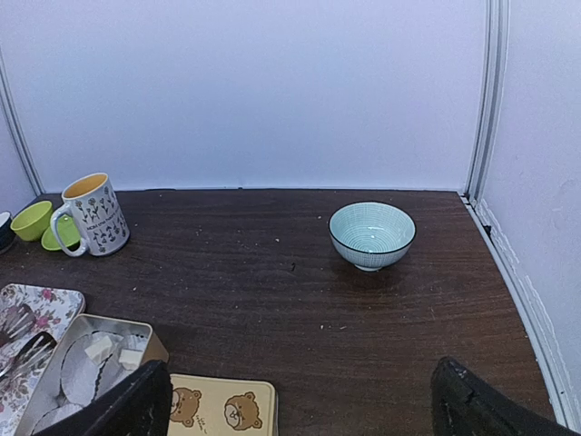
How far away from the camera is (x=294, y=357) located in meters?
0.297

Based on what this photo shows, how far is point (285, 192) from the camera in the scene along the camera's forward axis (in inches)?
23.38

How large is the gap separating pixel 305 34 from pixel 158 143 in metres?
0.378

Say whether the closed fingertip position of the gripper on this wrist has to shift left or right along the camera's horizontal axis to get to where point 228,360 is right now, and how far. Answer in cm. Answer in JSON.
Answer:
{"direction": "left", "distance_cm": 7.2}

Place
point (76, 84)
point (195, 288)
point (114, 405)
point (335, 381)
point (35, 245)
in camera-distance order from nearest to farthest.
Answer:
point (114, 405) → point (335, 381) → point (195, 288) → point (35, 245) → point (76, 84)

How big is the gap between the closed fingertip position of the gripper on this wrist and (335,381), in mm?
211

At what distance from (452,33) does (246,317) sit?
54.8 cm

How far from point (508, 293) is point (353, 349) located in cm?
22.6

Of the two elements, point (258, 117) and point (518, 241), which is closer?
point (518, 241)

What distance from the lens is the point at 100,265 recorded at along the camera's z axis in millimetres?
434

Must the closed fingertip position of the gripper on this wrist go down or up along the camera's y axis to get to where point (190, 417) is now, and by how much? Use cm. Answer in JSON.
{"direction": "down", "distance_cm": 13.0}

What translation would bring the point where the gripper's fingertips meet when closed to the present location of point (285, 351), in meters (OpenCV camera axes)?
(-0.011, 0.088, 0.212)

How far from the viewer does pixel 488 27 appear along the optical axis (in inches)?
15.30

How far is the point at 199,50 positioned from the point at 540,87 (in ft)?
1.868

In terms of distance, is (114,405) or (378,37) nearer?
(114,405)

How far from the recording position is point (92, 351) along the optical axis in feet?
0.893

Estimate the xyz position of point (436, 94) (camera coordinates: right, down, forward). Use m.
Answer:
(0.253, -0.217, 0.484)

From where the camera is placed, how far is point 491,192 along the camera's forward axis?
511 mm

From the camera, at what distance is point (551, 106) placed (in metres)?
0.297

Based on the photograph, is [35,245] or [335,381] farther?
[35,245]

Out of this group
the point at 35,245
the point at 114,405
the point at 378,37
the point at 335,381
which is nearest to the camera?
the point at 114,405

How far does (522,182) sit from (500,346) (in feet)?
0.883

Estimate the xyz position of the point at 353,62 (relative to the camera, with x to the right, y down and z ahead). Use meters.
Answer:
(0.101, -0.264, 0.477)

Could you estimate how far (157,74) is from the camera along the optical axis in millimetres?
527

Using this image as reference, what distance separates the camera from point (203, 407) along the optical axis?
0.786ft

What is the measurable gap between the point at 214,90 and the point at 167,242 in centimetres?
29.2

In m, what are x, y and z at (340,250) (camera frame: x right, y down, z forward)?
(0.056, 0.041, 0.370)
